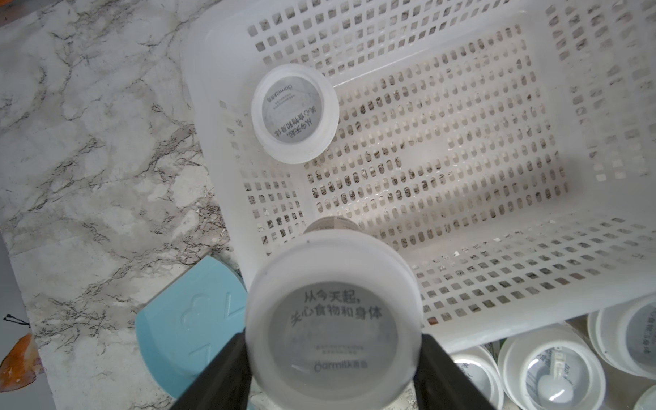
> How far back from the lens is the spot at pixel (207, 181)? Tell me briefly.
It's about 28.6 cm away.
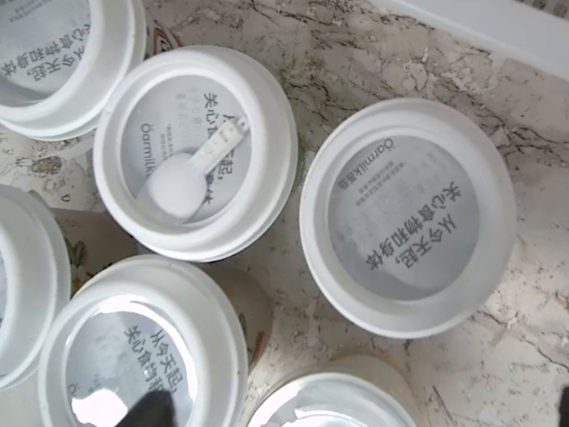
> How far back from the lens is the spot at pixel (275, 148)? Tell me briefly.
It's about 17.3 cm away.
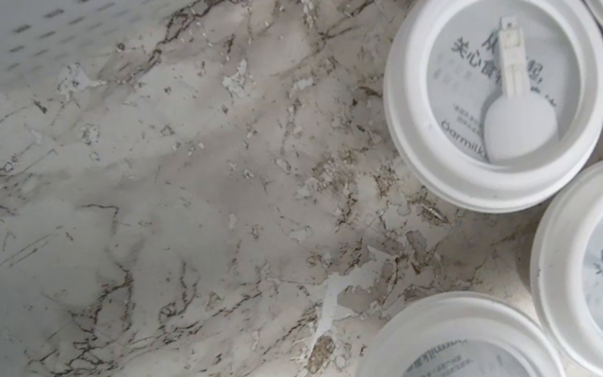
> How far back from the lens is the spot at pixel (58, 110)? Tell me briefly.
It's about 23.8 cm away.
